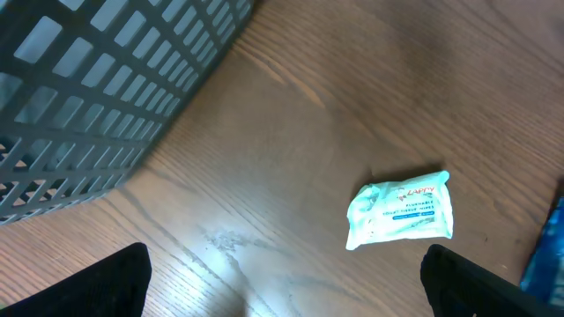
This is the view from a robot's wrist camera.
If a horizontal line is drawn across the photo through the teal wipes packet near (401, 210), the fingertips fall below it.
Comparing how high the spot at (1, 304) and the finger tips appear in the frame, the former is lower.
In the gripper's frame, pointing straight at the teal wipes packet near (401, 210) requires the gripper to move down.
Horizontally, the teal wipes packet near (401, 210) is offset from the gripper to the right.
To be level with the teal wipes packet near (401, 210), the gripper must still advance 8 inches.
